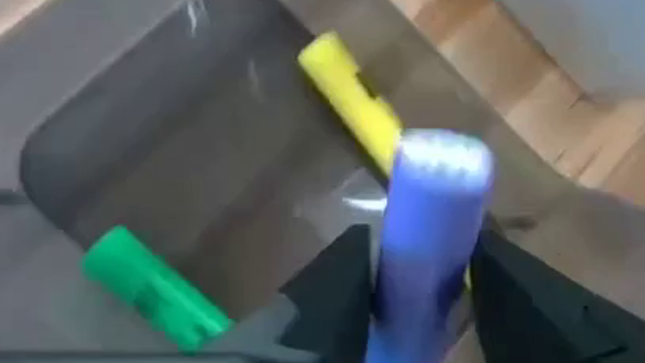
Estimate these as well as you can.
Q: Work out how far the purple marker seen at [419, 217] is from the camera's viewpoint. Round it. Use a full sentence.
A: Along the camera's viewing axis, the purple marker seen at [419, 217] is 3 inches out.
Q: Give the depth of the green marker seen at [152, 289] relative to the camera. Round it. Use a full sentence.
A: In this image, the depth of the green marker seen at [152, 289] is roughly 7 inches.
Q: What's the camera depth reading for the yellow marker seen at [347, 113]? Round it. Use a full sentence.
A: Relative to the camera, the yellow marker seen at [347, 113] sits at a depth of 8 inches.
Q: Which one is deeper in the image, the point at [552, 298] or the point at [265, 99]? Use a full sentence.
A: Between the point at [265, 99] and the point at [552, 298], the more distant from the lens is the point at [265, 99].
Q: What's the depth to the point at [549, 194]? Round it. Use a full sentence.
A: The estimated depth of the point at [549, 194] from the camera is 9 inches.
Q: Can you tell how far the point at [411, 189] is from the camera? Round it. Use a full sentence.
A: The point at [411, 189] is at a depth of 3 inches.
